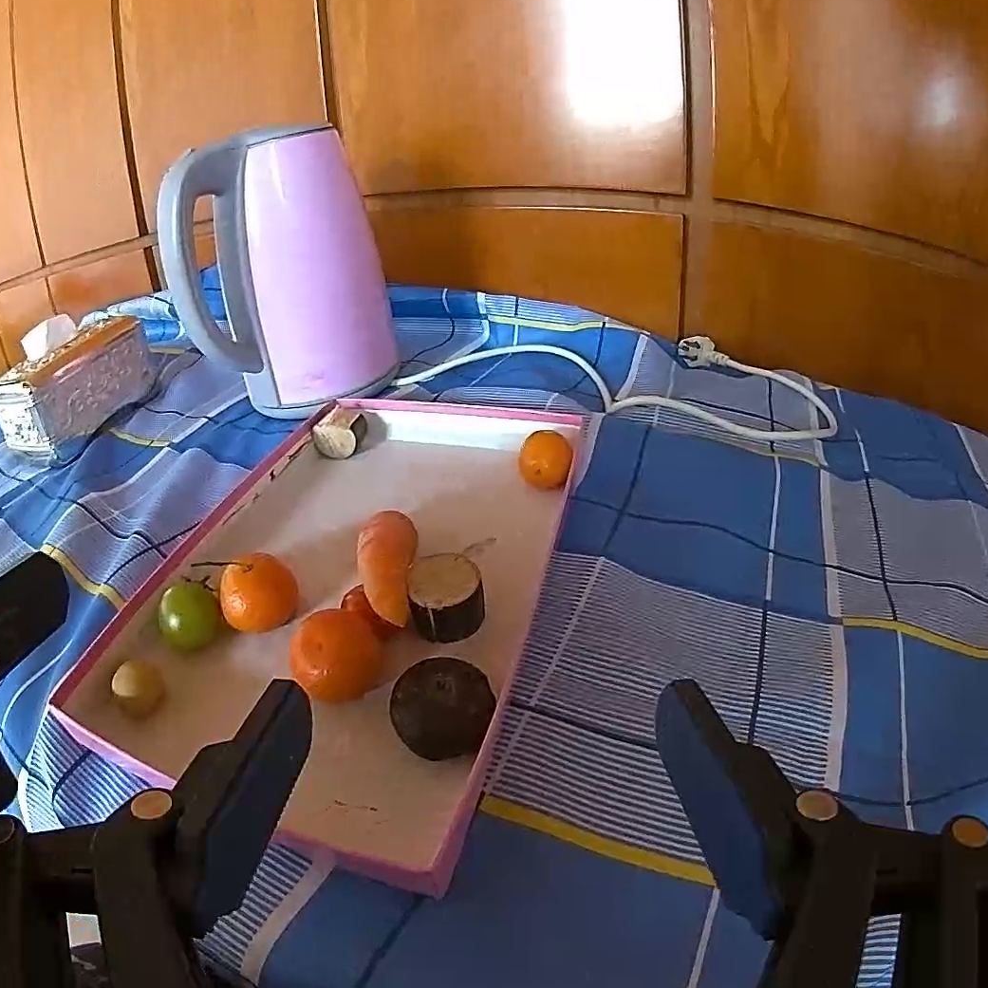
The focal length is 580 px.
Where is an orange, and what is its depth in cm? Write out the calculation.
Location: (259, 594)
Edges: (248, 554), (267, 630)
Apparent span = sqrt((267 - 248)**2 + (630 - 554)**2) = 78 px
True span ~ 3.7 cm
Depth = focal length * true span / apparent span = 580 * 3.7 / 78 = 27.5 cm
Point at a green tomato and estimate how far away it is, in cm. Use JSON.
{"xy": [186, 611], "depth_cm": 25.1}
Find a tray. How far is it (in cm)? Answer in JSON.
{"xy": [370, 804], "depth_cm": 19.9}
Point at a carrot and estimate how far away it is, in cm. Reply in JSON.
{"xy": [386, 543], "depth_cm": 26.8}
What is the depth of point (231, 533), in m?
0.319
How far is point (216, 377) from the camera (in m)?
0.567
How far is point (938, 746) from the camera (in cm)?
19.3
